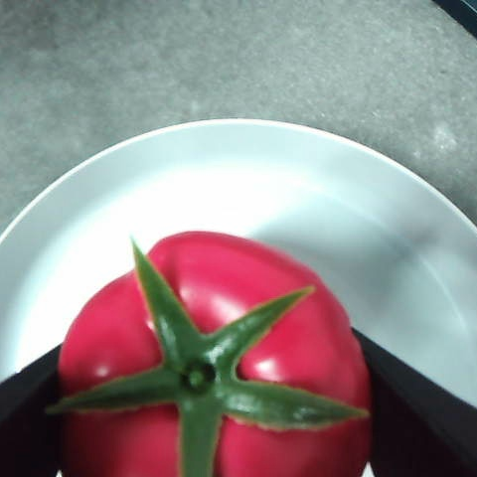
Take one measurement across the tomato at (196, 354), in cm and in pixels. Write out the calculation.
Actual size ≈ 6.2 cm
Opposite edges: (61, 354), (361, 354)
Size in the image = 361 - 61 = 300 px
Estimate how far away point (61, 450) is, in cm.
9.1
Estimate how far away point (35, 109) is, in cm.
18.2
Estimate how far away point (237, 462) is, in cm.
7.8
